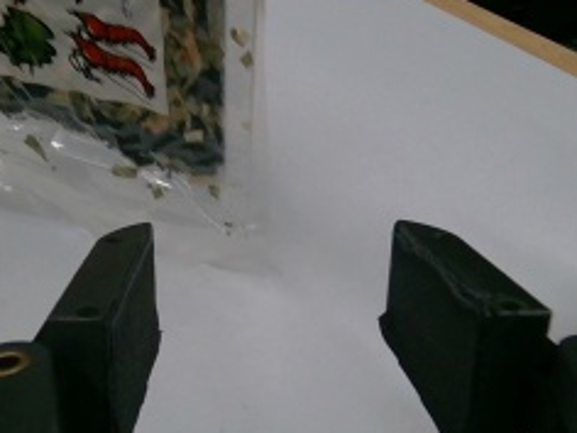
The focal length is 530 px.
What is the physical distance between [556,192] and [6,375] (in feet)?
1.075

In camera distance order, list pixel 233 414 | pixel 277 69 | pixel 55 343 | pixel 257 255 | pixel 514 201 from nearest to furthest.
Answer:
pixel 55 343 → pixel 233 414 → pixel 257 255 → pixel 514 201 → pixel 277 69

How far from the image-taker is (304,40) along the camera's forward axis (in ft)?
1.418

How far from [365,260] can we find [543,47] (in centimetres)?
32.2

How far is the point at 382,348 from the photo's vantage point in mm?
242

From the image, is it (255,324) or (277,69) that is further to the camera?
(277,69)

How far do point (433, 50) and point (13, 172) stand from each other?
0.325 m

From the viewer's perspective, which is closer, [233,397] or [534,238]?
[233,397]

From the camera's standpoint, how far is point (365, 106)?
372 millimetres

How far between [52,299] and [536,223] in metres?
0.257

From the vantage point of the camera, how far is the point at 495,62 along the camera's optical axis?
1.407 feet

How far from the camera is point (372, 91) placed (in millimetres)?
386

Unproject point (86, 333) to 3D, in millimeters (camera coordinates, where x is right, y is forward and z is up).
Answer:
(-26, 66, -15)

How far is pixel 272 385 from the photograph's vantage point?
22.4 cm

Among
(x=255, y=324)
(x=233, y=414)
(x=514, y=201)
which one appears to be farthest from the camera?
(x=514, y=201)

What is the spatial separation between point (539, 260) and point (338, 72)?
0.196 metres

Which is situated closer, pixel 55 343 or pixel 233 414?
pixel 55 343

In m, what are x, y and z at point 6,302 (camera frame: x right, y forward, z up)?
(-0.135, 0.239, -0.041)

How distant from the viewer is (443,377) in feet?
0.273

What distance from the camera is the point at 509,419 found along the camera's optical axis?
0.253 ft

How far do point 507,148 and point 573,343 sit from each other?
0.995ft

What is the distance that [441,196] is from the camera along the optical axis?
31.5cm

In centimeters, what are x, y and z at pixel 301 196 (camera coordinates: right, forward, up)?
(0.7, 30.4, 1.1)
